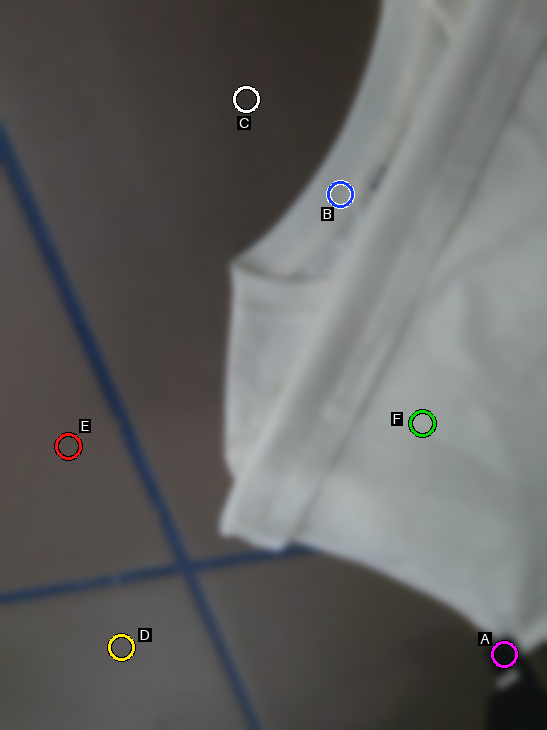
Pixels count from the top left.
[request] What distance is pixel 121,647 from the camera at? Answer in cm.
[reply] 45.0 cm, roughly.
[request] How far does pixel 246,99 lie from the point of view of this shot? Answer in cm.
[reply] That's 27.9 cm.
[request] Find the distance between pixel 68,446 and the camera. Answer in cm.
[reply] It's roughly 37.3 cm from the lens.
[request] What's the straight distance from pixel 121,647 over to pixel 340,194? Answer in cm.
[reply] Roughly 40.7 cm in a straight line.
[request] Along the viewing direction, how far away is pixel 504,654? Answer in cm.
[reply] 38.2 cm from the camera.
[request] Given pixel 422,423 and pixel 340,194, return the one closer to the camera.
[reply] Looks like pixel 340,194.
